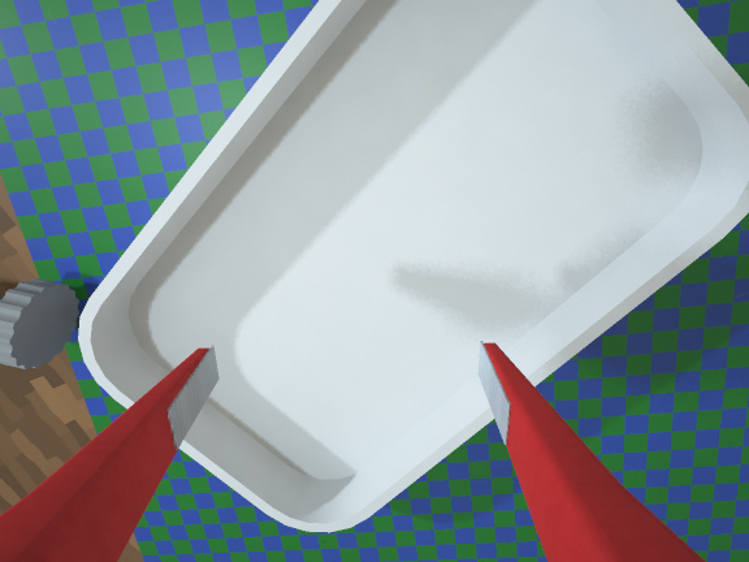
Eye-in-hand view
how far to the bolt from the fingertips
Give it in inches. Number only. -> 7.6
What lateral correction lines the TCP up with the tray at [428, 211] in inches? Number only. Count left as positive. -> -1.4
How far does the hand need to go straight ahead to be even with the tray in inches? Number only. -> 4.2
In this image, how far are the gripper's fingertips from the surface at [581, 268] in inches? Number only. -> 6.1
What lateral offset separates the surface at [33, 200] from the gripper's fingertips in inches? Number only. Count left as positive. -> +7.3
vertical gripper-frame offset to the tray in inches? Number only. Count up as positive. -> +0.9
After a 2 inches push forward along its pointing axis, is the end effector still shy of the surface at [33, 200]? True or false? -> True.
